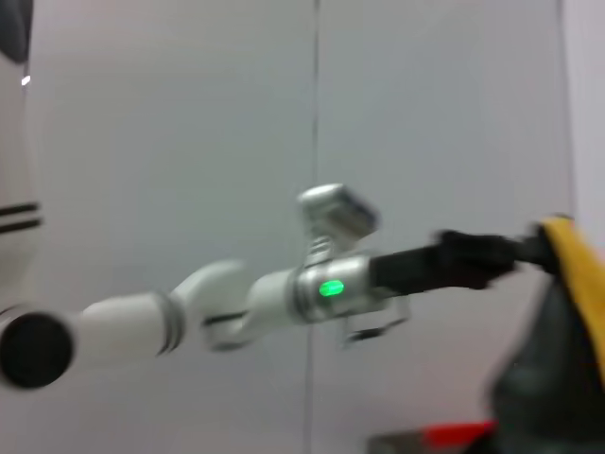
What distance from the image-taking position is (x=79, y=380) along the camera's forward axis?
0.733 meters

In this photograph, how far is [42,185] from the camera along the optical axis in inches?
29.22

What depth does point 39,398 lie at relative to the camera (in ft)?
2.355
